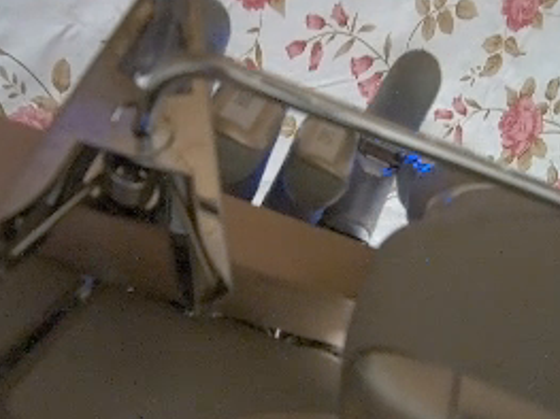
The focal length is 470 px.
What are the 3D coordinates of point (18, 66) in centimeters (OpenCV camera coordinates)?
(-22.4, -11.2, 38.2)

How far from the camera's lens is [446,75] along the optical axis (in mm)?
497

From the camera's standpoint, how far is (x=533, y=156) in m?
0.552

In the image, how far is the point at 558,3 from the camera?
1.696ft

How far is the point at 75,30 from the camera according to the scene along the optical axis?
0.389m

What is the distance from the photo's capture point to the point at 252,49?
43.6 cm

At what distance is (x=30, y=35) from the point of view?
1.245ft

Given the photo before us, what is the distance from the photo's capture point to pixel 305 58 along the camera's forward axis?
45.2 cm

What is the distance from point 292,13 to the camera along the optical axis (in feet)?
1.437

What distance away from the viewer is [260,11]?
1.408 ft
